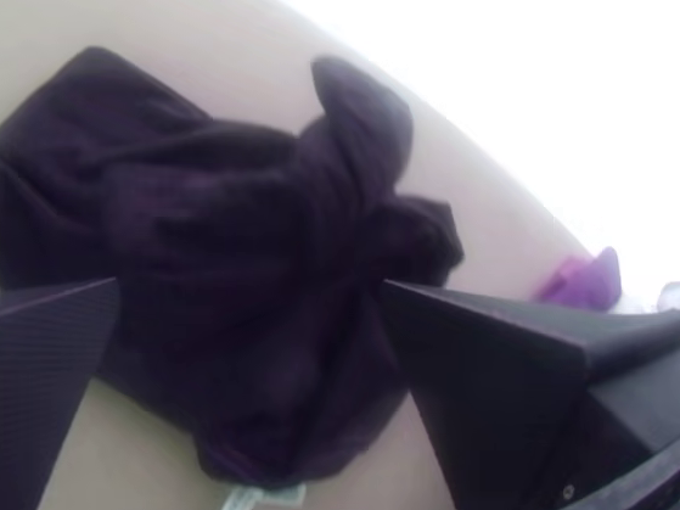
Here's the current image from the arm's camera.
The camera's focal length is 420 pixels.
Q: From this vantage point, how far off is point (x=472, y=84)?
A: About 37.1cm.
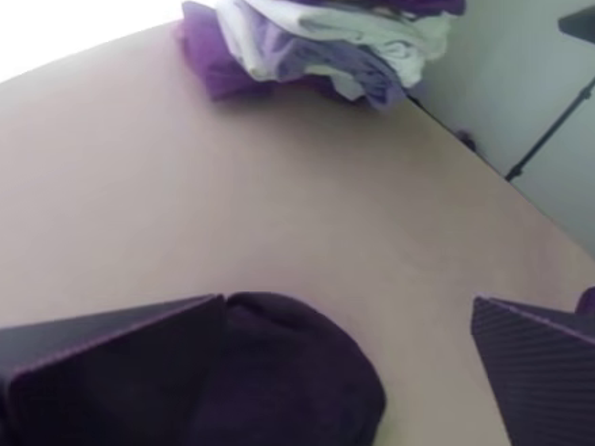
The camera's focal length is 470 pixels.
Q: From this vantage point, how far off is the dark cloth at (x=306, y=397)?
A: About 35.0cm.
